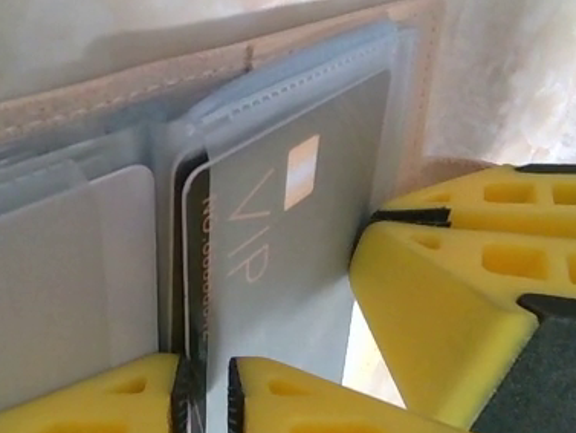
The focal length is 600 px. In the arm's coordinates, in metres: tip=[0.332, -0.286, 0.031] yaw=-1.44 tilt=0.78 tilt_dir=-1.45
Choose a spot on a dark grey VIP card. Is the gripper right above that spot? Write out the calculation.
Dark grey VIP card: pixel (274, 211)
Where the gripper would land: (198, 374)
Error right in the picture ≈ 0.018 m
Error up in the picture ≈ 0.022 m
Picture right, in the arm's axes = (cos(yaw), sin(yaw)) = (cos(-1.44), sin(-1.44)) = (0.130, -0.991)
Picture up, in the arm's axes = (-sin(yaw), cos(yaw)) = (0.991, 0.130)
Move = error right · picture right + error up · picture up = 0.018 · (0.130, -0.991) + 0.022 · (0.991, 0.130) = (0.024, -0.015) m
Target = tip + move = (0.332, -0.286) + (0.024, -0.015) = (0.356, -0.301) m
Length of the move = √(0.024² + (-0.015)²) = 0.028 m
Lined up (within 0.02 m)? 0.028 ≥ 0.02, so no
